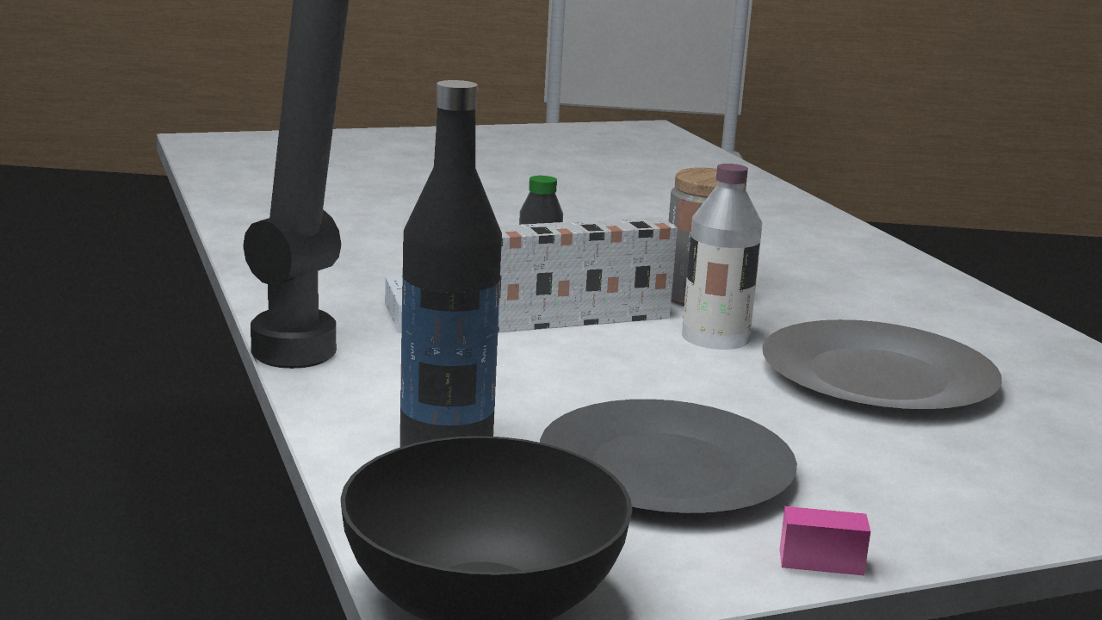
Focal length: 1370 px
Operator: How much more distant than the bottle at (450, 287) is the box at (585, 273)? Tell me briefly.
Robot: The gap is 36 cm.
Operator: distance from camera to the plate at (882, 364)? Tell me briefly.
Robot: Around 134 cm.
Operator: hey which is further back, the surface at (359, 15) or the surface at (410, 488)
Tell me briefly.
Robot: The surface at (359, 15) is further.
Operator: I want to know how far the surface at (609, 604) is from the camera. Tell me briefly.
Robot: 91 cm, roughly.
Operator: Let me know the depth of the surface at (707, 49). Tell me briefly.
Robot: Depth: 287 cm.
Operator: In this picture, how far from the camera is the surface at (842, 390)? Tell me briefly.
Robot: Roughly 127 cm from the viewpoint.
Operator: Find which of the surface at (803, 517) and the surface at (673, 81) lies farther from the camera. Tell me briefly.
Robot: The surface at (673, 81) is farther.
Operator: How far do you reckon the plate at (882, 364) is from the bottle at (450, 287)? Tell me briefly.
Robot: Somewhere around 51 cm.
